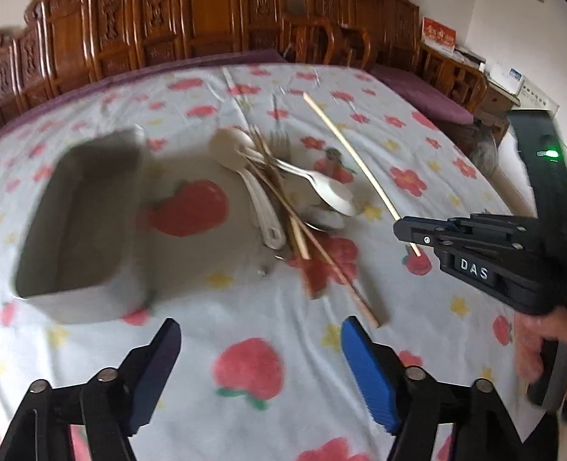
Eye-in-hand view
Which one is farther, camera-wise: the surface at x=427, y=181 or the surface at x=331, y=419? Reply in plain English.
The surface at x=427, y=181 is further away.

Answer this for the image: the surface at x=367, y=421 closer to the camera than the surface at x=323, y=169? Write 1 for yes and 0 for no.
1

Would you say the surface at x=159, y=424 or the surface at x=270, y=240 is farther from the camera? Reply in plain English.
The farther one is the surface at x=270, y=240.

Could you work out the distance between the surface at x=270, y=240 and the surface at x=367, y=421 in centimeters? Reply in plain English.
Approximately 16.6 cm.

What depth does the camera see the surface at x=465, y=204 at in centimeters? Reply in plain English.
The surface at x=465, y=204 sits about 31.1 cm away.

